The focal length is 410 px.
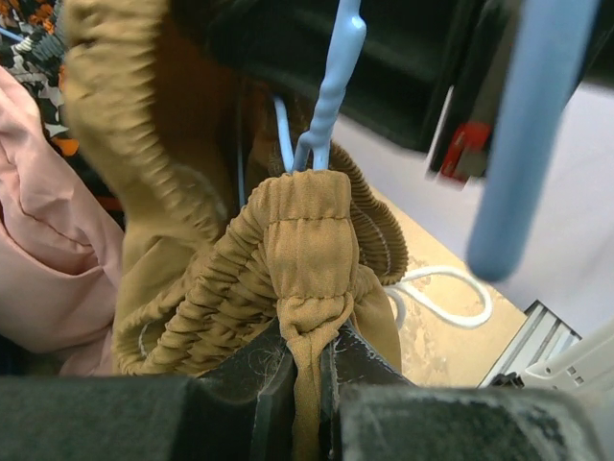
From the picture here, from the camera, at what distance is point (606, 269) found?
24.88 inches

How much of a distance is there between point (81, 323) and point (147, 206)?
0.226m

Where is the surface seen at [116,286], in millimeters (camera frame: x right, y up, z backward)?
(-118, -35, -266)

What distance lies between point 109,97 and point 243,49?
4.2 centimetres

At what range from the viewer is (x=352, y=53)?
0.356ft

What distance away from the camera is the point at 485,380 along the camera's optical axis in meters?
0.608

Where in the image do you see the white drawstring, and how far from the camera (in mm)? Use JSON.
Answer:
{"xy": [449, 300], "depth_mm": 702}

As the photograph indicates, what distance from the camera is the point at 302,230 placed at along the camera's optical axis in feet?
0.343

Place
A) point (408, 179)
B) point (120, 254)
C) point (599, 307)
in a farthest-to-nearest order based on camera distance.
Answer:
1. point (408, 179)
2. point (599, 307)
3. point (120, 254)

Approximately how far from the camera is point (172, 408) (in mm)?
32

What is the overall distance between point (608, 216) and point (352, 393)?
736mm

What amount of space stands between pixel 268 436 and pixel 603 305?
80.0 centimetres

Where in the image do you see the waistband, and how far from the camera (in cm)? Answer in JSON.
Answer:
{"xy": [305, 239], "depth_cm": 10.3}

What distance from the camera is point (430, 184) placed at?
0.798m

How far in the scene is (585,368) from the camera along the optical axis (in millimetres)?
389

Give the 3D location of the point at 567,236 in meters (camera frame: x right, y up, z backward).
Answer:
(0.438, -0.010, -0.656)

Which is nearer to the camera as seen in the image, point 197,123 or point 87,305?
point 197,123

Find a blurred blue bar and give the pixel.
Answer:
(529, 125)

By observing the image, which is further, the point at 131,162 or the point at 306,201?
the point at 131,162

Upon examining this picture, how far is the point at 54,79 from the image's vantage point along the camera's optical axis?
308 millimetres

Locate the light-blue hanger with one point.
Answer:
(337, 77)
